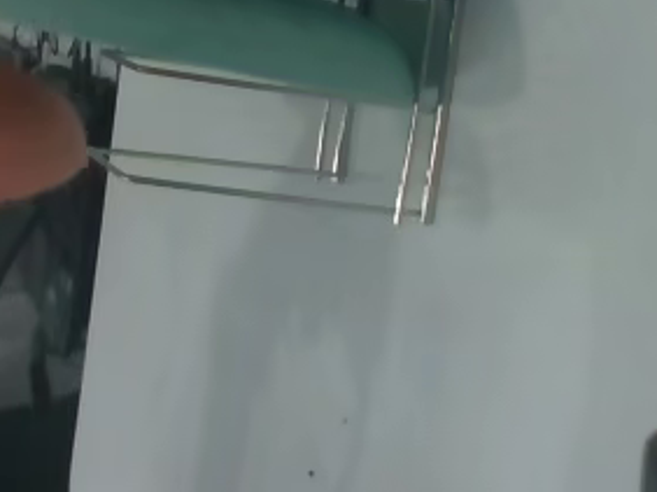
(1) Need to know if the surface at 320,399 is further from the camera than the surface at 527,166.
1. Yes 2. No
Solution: 1
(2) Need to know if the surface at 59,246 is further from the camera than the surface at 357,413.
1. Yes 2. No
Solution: 1
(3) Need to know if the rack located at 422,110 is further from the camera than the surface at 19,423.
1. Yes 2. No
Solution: 2
